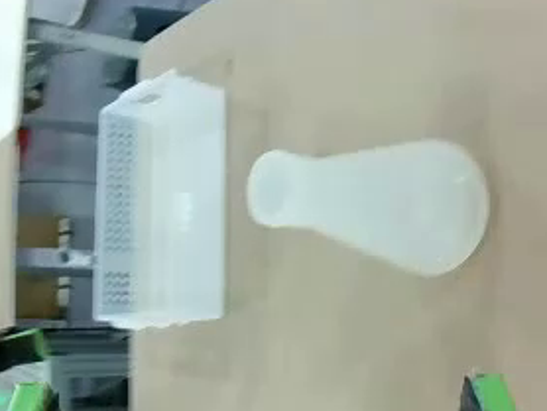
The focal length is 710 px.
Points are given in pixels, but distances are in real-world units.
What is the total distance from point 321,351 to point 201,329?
0.217 meters

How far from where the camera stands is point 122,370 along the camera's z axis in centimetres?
189.1

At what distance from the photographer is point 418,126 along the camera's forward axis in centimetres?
57.2

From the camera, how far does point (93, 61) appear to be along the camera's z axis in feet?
11.304

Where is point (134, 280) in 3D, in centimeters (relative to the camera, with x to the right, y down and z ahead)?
(-18.6, 10.1, 94.8)

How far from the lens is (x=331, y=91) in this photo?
66.2 cm

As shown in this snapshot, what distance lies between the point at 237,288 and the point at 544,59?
420 mm

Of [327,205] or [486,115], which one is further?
[486,115]

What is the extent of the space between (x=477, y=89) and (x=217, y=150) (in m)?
0.355

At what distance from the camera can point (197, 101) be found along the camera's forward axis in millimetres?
787

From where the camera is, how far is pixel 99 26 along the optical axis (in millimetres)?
3461

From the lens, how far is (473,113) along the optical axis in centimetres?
52.5

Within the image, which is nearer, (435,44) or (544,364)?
(544,364)

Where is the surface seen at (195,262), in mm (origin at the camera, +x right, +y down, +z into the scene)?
(-84, 62, 773)

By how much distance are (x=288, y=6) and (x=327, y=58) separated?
0.095 m

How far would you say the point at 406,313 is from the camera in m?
0.565

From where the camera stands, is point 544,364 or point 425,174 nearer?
point 544,364

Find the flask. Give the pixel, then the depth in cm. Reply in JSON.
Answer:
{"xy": [380, 203], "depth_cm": 47.2}
